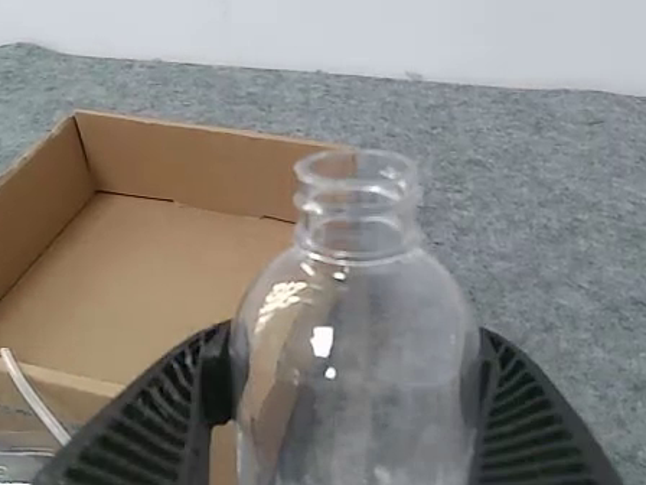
How far back from the lens is point [591, 202]? I need it in mm. Digits only. Answer: 352
Report the point-to-point distance between point [629, 84] and point [498, 259]. I need it in mm. Digits only. Answer: 198
How far is point [179, 475] to point [514, 137]? I need it in mm. Digits only. Answer: 354
How far is point [607, 104] away from point [52, 399]? I need it in mm. Digits only. Answer: 373
Checking: how far is point [629, 84] from my camera right now? I need it in mm. Digits only. Answer: 431
Depth estimate for point [607, 104], please. I need it in mm. Digits only. Answer: 425
Who's closer to the camera, point [52, 399] or point [179, 475]? Answer: point [179, 475]
